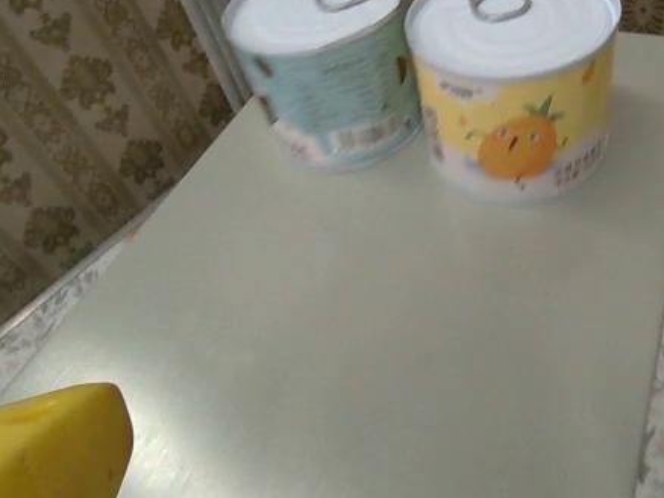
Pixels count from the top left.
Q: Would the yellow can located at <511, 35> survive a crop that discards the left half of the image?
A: Yes.
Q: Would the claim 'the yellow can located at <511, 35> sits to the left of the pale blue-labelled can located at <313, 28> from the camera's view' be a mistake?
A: Yes.
